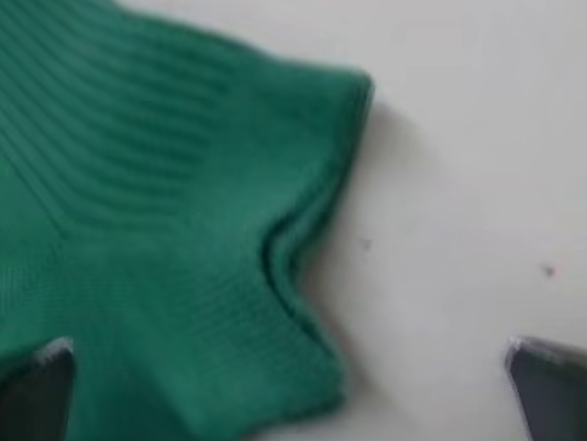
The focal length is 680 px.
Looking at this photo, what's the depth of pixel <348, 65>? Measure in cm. Its depth is about 11.8 centimeters.
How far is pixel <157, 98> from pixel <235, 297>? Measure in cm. Around 4.3 centimeters.
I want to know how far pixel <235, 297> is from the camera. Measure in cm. About 10.2 centimeters.
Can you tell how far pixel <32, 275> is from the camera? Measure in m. Depth: 0.121 meters.
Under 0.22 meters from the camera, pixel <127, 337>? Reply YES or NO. YES
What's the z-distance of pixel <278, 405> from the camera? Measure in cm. The depth is 9.8 centimeters.
